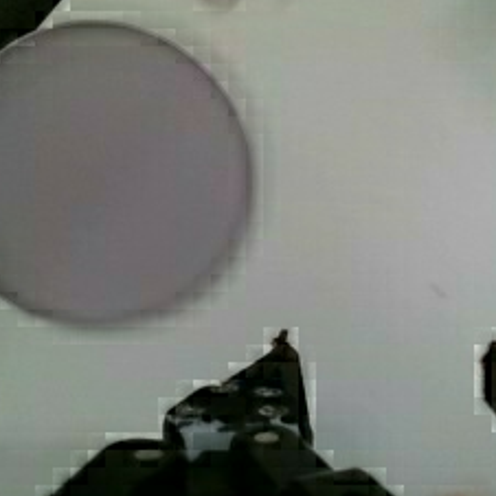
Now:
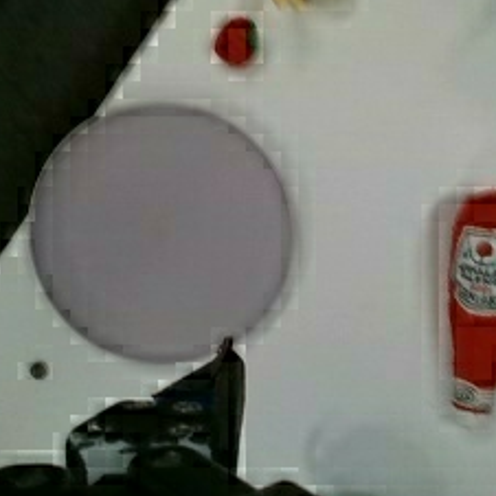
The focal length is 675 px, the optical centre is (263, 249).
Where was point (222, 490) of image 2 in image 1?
on the gripper
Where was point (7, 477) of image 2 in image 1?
on the gripper
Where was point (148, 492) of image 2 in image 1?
on the gripper
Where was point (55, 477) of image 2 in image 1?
on the gripper
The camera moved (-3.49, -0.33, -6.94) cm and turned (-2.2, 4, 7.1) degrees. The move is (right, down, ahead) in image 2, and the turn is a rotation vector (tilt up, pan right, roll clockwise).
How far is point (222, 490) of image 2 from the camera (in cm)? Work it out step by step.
In image 1: it moves with the camera, so can't triangulate
Estimated depth ~ 9.3 cm
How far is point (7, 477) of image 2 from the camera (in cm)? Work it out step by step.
In image 1: it moves with the camera, so can't triangulate
Estimated depth ~ 9.3 cm
